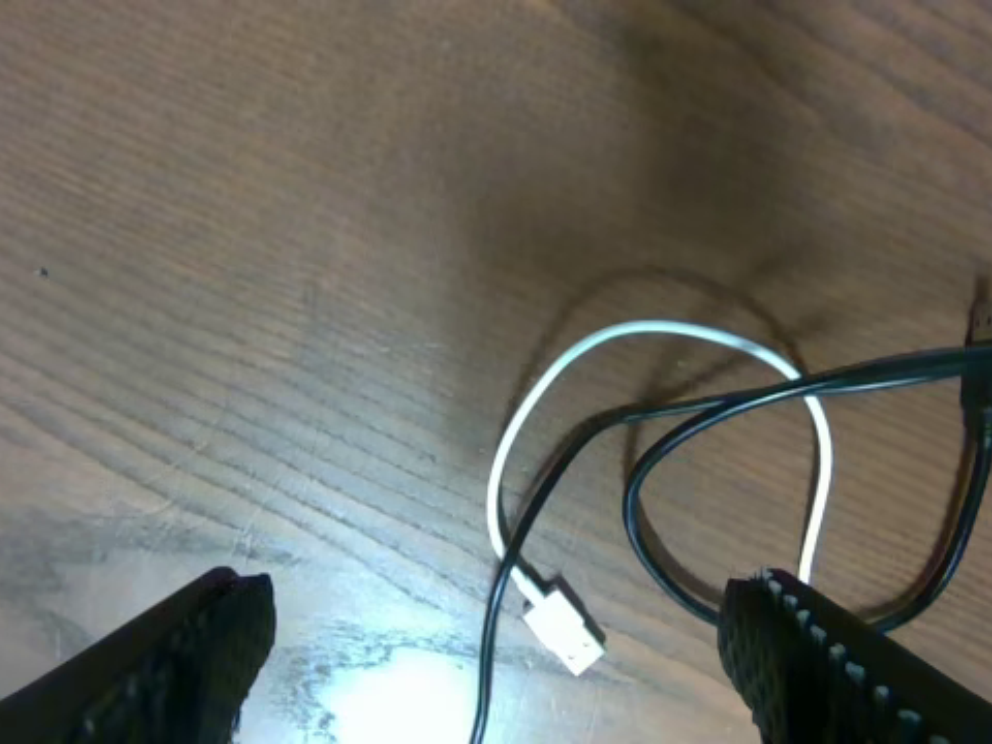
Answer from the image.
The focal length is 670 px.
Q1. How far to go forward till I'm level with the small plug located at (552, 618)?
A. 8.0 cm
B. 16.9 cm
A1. A. 8.0 cm

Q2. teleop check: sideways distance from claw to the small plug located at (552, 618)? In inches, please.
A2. 0.6 in to the right.

